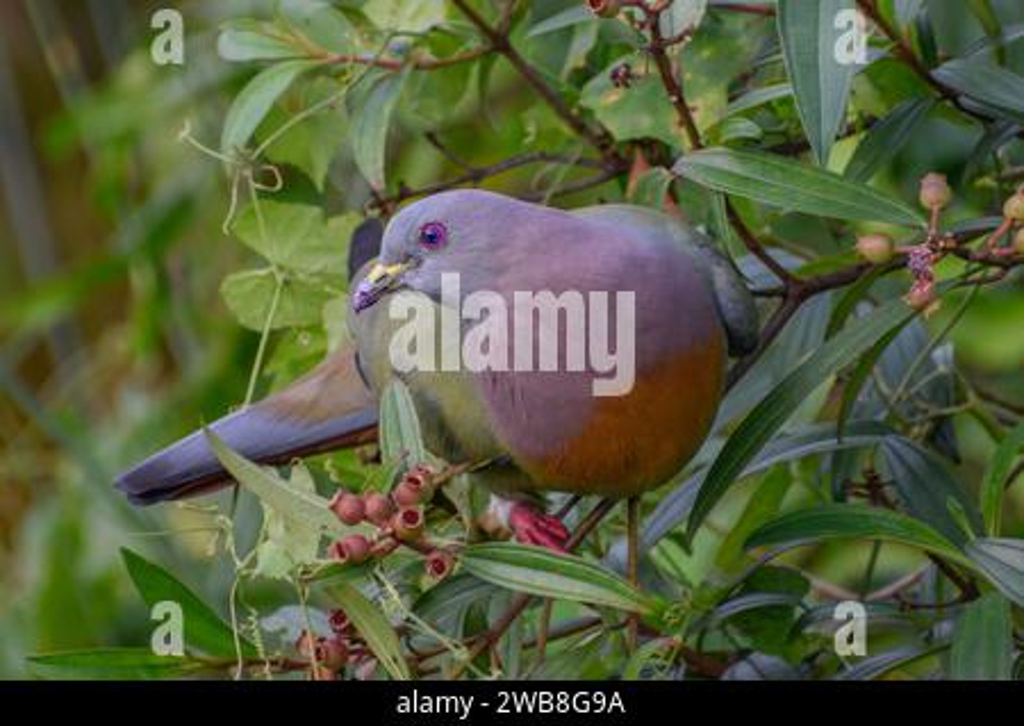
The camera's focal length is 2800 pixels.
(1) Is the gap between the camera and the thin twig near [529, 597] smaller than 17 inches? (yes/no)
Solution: No.
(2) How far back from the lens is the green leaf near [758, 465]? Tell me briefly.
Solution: Depth: 36.4 inches.
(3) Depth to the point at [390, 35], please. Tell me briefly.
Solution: 36.7 inches.
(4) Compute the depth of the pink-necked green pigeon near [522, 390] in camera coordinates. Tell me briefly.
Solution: Around 33.2 inches.
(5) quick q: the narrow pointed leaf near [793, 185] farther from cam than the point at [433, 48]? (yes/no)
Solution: No.
